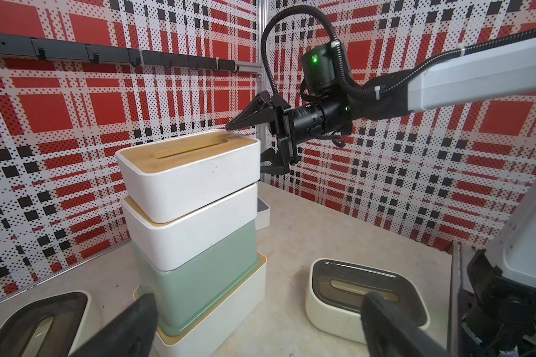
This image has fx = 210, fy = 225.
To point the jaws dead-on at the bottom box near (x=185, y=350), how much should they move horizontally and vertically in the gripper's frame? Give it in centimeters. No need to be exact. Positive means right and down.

(-10, 24)

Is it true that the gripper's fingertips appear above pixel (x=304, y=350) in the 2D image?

yes

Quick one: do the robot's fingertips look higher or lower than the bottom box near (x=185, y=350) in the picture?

higher

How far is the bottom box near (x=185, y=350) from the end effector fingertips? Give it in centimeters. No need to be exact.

28

